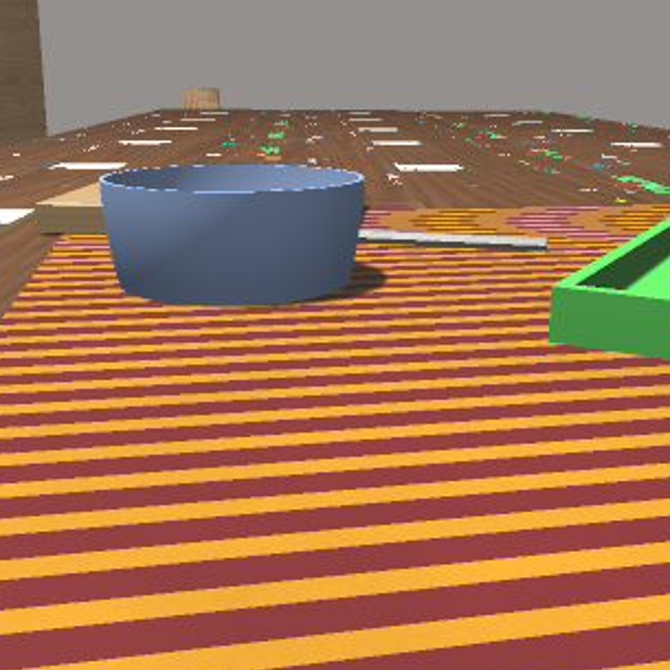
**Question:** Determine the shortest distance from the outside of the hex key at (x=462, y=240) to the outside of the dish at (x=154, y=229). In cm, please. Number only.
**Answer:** 1.4

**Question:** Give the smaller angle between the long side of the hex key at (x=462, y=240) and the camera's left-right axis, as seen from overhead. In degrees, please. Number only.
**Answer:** 15

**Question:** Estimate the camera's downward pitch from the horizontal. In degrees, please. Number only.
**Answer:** 16

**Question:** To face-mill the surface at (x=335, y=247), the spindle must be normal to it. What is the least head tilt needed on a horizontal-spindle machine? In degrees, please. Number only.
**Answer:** 9

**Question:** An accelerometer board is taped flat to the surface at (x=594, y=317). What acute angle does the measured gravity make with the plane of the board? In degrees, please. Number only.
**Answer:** 0

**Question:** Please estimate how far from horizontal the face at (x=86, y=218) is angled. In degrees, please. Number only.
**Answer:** 90

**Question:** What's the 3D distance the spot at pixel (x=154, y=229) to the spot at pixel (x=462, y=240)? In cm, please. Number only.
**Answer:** 13.0

